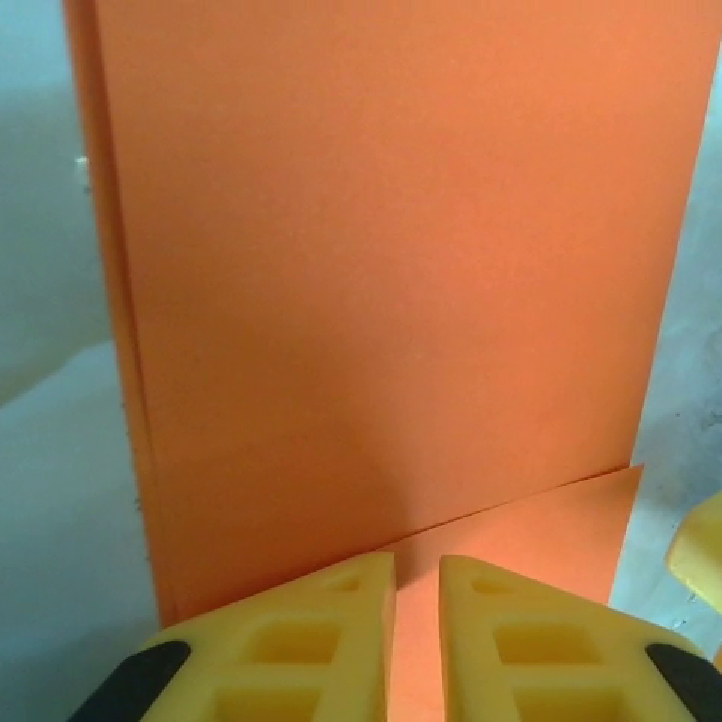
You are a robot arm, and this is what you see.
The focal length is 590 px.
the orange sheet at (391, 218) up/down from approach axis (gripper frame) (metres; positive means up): 0.055
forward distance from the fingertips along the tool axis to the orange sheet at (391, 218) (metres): 0.008
